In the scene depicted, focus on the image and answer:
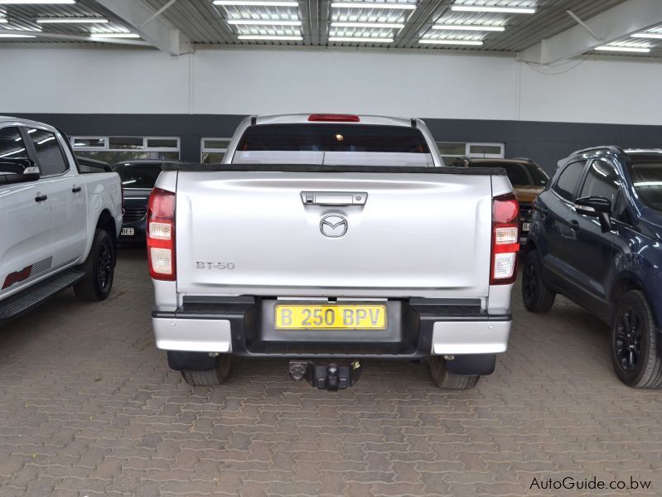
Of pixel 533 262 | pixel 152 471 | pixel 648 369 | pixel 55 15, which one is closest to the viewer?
pixel 152 471

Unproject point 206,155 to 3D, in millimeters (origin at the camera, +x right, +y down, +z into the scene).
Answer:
(-3619, -2715, 18138)

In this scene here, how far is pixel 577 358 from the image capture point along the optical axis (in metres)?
5.00

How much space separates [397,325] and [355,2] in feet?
36.8

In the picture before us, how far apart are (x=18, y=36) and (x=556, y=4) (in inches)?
502

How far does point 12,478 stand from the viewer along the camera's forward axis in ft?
9.46

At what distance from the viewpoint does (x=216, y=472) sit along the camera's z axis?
298 cm

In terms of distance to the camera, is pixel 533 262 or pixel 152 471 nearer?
pixel 152 471

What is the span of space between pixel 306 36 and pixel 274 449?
1457 cm

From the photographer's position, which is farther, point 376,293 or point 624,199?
point 624,199

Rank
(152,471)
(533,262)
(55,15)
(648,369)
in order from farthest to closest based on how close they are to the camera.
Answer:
(55,15)
(533,262)
(648,369)
(152,471)

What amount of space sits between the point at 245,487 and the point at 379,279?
1.17m

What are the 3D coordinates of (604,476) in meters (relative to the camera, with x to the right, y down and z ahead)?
(1.31, 1.09, 2.99)

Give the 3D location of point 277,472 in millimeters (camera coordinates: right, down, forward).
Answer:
(-258, 1074, 2984)

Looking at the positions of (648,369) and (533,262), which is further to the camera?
(533,262)

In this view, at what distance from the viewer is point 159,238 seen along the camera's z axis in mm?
3111

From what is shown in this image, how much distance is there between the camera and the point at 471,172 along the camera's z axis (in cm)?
318

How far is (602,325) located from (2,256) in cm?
536

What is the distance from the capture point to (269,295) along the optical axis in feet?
10.4

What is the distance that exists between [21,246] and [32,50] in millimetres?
15332

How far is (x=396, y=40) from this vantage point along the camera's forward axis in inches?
650

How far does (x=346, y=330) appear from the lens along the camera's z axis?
10.4 ft

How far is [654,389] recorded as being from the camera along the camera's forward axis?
4201mm
